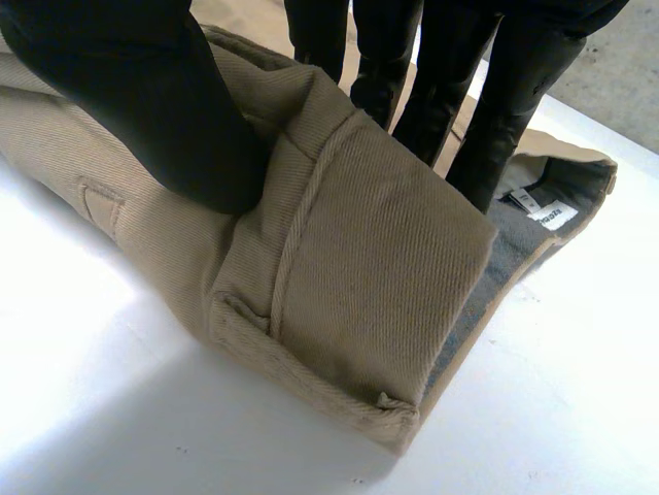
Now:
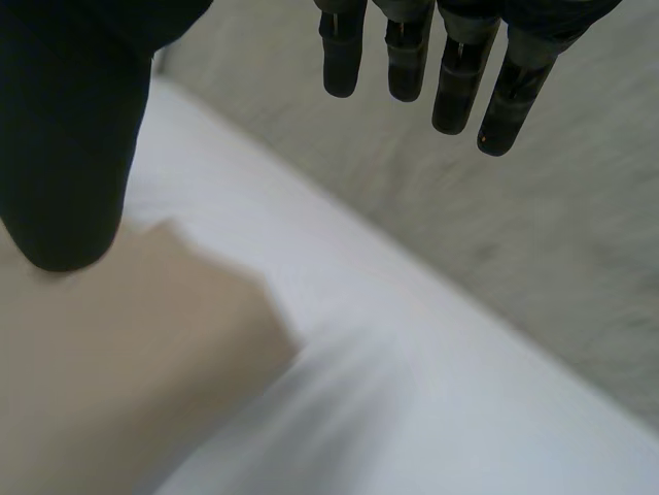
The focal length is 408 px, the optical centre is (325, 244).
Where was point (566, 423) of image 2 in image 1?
out of view
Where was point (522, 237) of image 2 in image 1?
[637, 29]
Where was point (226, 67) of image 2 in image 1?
out of view
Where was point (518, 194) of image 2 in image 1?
out of view
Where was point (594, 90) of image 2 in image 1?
out of view
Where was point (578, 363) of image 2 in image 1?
out of view
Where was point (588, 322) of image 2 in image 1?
out of view
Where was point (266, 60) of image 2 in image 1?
out of view
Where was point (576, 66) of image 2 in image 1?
out of view
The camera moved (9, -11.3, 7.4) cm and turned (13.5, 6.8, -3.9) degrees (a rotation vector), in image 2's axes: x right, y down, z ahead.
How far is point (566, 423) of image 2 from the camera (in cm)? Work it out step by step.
Match in image 1: out of view, so can't triangulate
Depth ≈ 46.1 cm
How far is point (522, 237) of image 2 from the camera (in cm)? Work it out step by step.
Match in image 1: (637, 29)
Lens distortion: small
Corrected for the turn = (637, 29) rotated by (-13.5, -6.8, 3.9) degrees = (555, 167)
Parallax in y = 167 - 237 = -70 px
Pixels from centre = 167 - 244 = -77 px
Depth = (focal length * move down - pixels from centre * move ahead) / parallax = (408 * (-11.3) - (-77) * 7.4) / (-70) = (-4610.4 - (-569.8)) / (-70) = -4040.6 / (-70) = 57.7 cm
